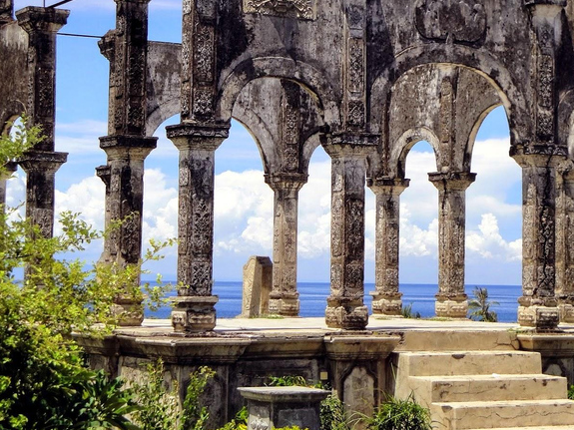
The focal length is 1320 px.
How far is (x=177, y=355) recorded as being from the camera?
46.4 ft

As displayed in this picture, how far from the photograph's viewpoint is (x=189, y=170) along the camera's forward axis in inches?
579

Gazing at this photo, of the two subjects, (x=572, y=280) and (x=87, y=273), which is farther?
(x=572, y=280)

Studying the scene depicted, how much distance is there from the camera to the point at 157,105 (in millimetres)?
19951

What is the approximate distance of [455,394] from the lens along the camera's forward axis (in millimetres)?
15039

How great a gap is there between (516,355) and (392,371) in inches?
67.2

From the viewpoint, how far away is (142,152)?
1721cm

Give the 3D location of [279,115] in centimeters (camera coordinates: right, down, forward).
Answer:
(-13, -161, 2132)

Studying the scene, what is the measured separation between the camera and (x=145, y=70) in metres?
17.0

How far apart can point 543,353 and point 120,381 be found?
635cm

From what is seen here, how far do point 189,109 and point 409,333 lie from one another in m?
3.82

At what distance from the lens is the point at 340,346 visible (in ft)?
49.3

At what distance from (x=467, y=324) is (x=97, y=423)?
8.20 metres

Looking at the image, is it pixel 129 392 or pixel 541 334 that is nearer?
pixel 129 392

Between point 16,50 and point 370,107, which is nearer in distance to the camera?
point 370,107

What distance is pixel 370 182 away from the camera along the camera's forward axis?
70.3 ft

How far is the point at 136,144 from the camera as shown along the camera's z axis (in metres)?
17.1

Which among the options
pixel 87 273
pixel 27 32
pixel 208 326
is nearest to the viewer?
pixel 87 273

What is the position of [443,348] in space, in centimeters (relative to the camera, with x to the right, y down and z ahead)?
(191, 163, 1608)

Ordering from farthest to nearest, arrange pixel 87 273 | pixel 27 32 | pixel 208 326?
pixel 27 32 > pixel 208 326 > pixel 87 273

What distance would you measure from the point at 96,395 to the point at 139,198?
5.72 m

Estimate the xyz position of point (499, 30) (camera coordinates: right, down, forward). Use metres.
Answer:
(2.71, -2.36, 16.81)

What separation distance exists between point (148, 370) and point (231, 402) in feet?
3.19
